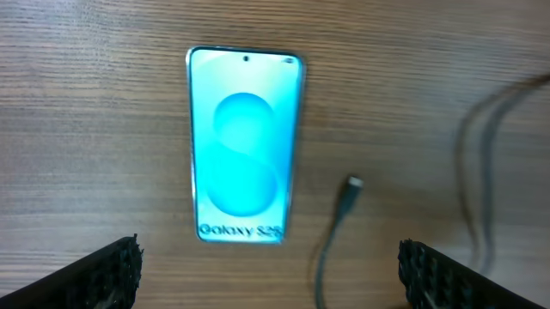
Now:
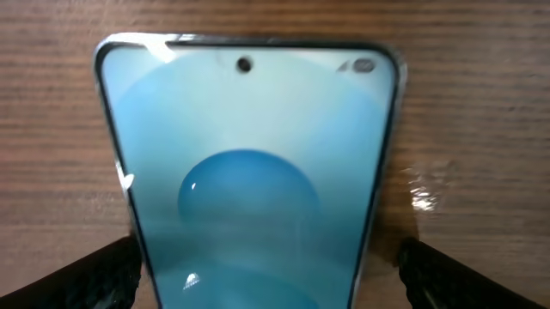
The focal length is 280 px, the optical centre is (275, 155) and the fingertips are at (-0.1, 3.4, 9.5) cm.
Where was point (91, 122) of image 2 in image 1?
[176, 81]
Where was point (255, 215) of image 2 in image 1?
[247, 123]
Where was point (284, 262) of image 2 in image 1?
[258, 149]
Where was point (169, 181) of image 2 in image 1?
[211, 105]
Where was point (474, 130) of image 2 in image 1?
[336, 90]
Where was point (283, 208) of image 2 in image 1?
[259, 119]
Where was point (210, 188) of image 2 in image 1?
[229, 109]
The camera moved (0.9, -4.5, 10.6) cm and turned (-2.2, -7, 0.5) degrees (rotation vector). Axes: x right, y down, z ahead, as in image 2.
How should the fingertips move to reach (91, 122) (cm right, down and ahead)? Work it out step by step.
Same point in image 1: (176, 81)
Lens distortion: small
Without the rotation = (176, 81) rotated by (2.2, 7, -0.5) degrees = (212, 73)
Disparity in x = 212 - 91 = 121 px
Pixels from centre = 212 - 275 = -63 px
Depth = (focal length · move right - pixels from centre · move ahead) / disparity = (280 · 0.9 - (-63) · 10.6) / 121 = (252 - (-667.8)) / 121 = 919.8 / 121 = 7.6 cm
Right of the camera = (x - centre x) · depth / focal length = (91 - 275) · 7.6 / 280 = -5.0 cm
Down from the camera = (y - centre y) · depth / focal length = (122 - 155) · 7.6 / 280 = -0.9 cm
Offset = (right, down, depth) - fingertips = (-5.0, -0.9, 7.6) - (-0.1, 3.4, 9.5) = (-4.9, -4.3, -1.9) cm
Is that point where the fingertips would close? no
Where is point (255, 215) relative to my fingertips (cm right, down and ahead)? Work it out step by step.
Same point in image 1: (247, 123)
Lens distortion: small
Without the rotation = (247, 123) rotated by (2.2, 7, -0.5) degrees = (281, 112)
Disparity in y = 112 - 215 = -103 px
Pixels from centre = 112 - 155 = -43 px
Depth = (focal length · move down - pixels from centre · move ahead) / disparity = (280 · (-4.5) - (-43) · 10.6) / (-103) = (-1260 - (-455.8)) / (-103) = -804.2 / (-103) = 7.8 cm
Right of the camera = (x - centre x) · depth / focal length = (255 - 275) · 7.8 / 280 = -0.6 cm
Down from the camera = (y - centre y) · depth / focal length = (215 - 155) · 7.8 / 280 = 1.7 cm
Offset = (right, down, depth) - fingertips = (-0.6, 1.7, 7.8) - (-0.1, 3.4, 9.5) = (-0.5, -1.7, -1.7) cm
Is that point where the fingertips would close? no
